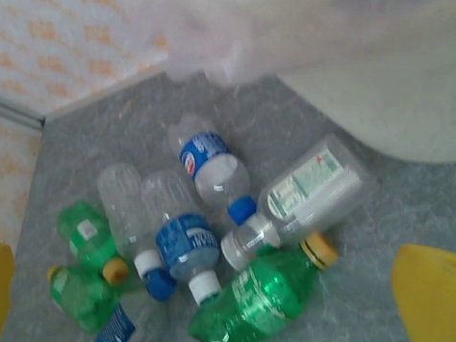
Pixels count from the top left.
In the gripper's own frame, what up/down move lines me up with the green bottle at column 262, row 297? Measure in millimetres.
Move 211 mm down.
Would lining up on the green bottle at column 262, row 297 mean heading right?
Yes
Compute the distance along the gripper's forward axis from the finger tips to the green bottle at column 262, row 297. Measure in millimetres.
160 mm ahead.
